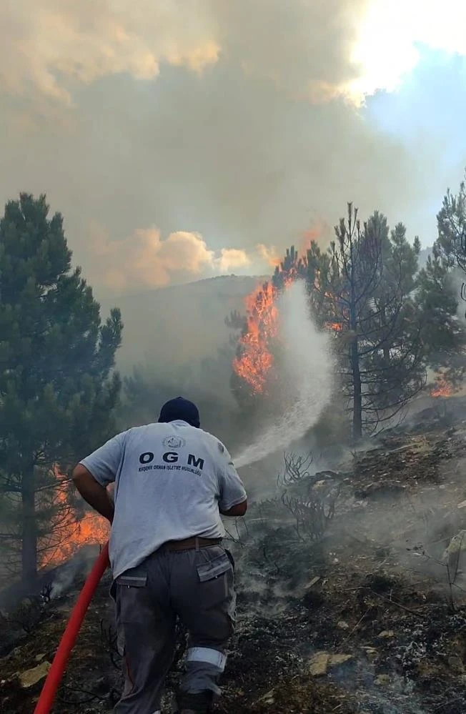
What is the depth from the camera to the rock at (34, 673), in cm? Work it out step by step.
Opposite edges: (19, 681), (50, 665)
Physical size parallel to the image plane ≈ 25.5 cm
Apparent size = √((50 - 19)² + (681 - 665)²) = 35 px
Focal length ≈ 480 px
Depth = focal length · physical size / apparent size = 480 · 25.5 / 35 = 349.7 cm
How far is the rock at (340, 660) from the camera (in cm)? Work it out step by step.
Opposite edges: (326, 665), (352, 656)
Physical size parallel to the image plane ≈ 17.0 cm
Apparent size = √((352 - 326)² + (665 - 656)²) = 28 px
Depth = focal length · physical size / apparent size = 480 · 17.0 / 28 = 291.4 cm
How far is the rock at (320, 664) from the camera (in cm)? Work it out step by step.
Opposite edges: (319, 652), (319, 676)
Physical size parallel to the image plane ≈ 14.8 cm
Apparent size = 676 - 652 = 24 px
Depth = focal length · physical size / apparent size = 480 · 14.8 / 24 = 296.0 cm
